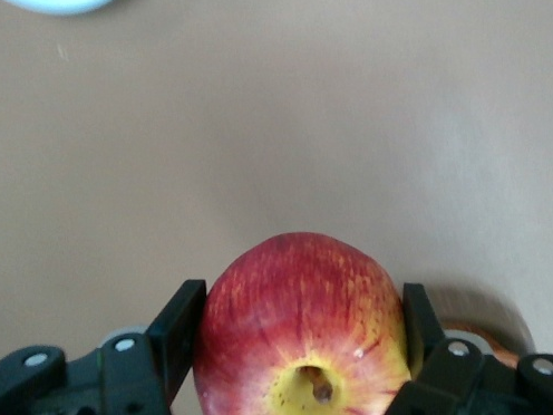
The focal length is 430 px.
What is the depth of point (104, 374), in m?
0.099
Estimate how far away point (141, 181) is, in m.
0.447
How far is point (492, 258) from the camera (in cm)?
45.9
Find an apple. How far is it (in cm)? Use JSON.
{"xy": [301, 331], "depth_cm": 11.7}
